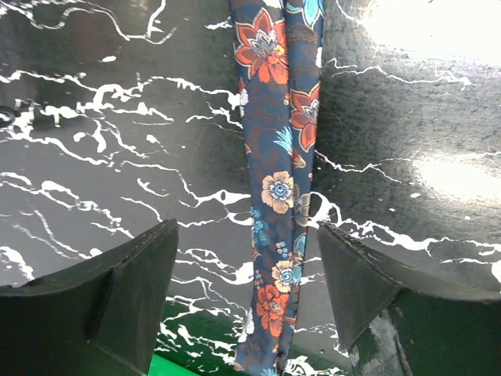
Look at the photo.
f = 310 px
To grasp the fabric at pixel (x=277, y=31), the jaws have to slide right.
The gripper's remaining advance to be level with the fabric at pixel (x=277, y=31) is 3.0 in.
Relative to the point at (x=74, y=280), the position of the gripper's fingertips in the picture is higher.
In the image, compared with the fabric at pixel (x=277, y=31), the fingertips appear lower.
